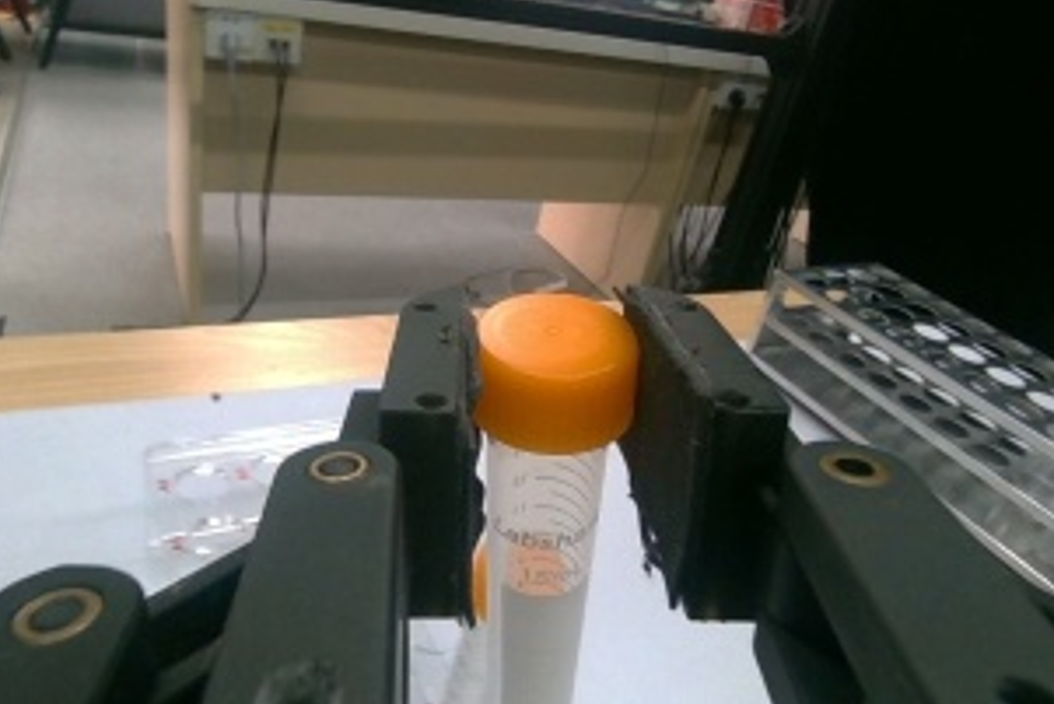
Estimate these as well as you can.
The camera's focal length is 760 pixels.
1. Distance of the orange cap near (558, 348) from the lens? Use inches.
4.0 inches from the camera.
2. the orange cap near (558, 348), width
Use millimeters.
About 20 millimeters across.
